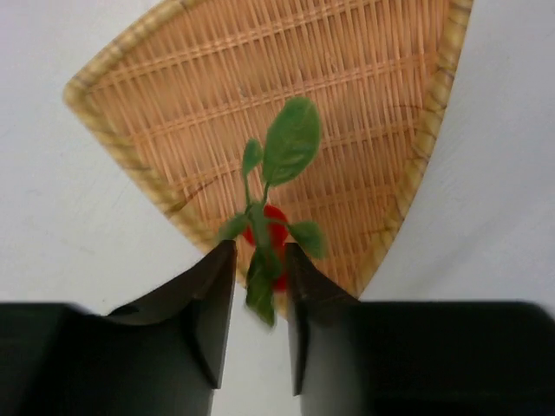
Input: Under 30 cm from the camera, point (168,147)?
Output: Yes.
